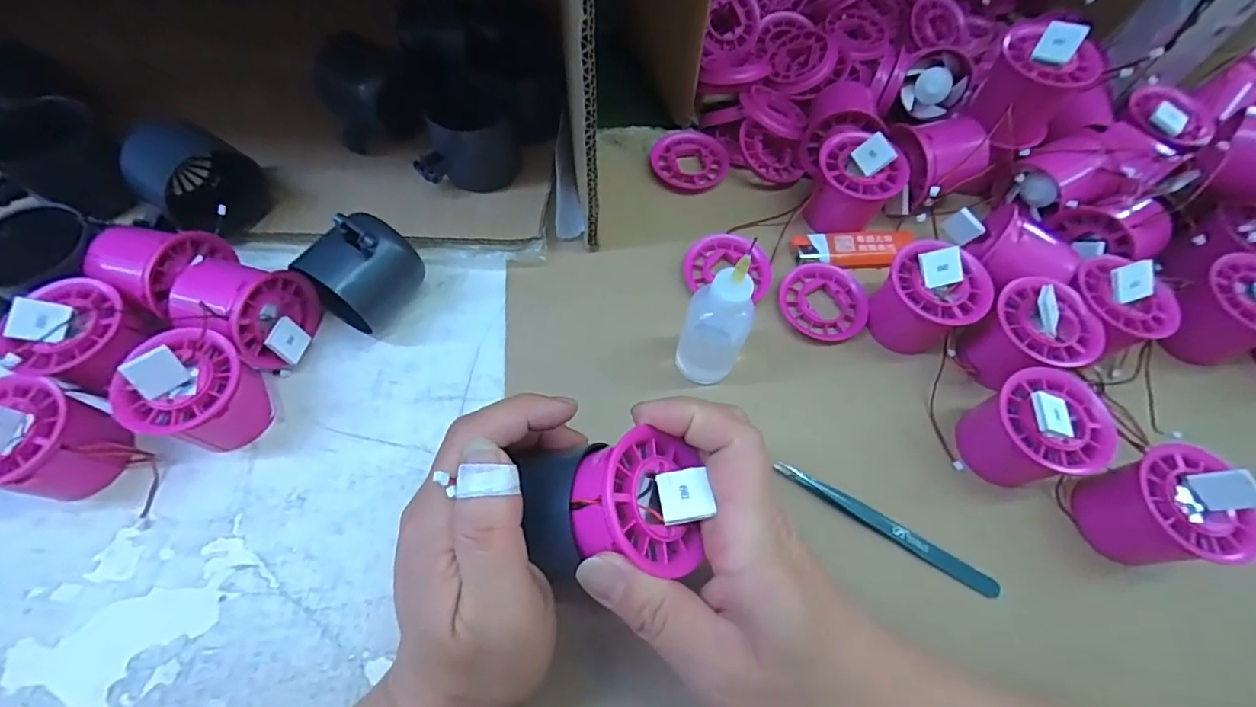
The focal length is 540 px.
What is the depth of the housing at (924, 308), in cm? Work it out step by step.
Edge pixels: (869, 299), (993, 298)
Real span parallel to the image plane ≈ 7.5 cm
Span in the image = √((993 - 869)² + (299 - 298)²) = 124 px
Depth = focal length · real span / span in the image = 540 · 7.5 / 124 = 32.7 cm
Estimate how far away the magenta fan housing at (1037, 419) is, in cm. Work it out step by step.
Edge pixels: (955, 430), (1117, 431)
Real span parallel to the image plane ≈ 8.8 cm
Span in the image = √((1117 - 955)² + (431 - 430)²) = 162 px
Depth = focal length · real span / span in the image = 540 · 8.8 / 162 = 29.3 cm
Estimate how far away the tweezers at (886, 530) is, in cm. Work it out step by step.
Edge pixels: (775, 463), (1000, 595)
Real span parallel to the image plane ≈ 14.1 cm
Span in the image = √((1000 - 775)² + (595 - 463)²) = 261 px
Depth = focal length · real span / span in the image = 540 · 14.1 / 261 = 29.2 cm
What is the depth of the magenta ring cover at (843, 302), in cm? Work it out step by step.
Edge pixels: (777, 303), (868, 303)
Real span parallel to the image plane ≈ 5.8 cm
Span in the image = 868 - 777 = 91 px
Depth = focal length · real span / span in the image = 540 · 5.8 / 91 = 34.4 cm
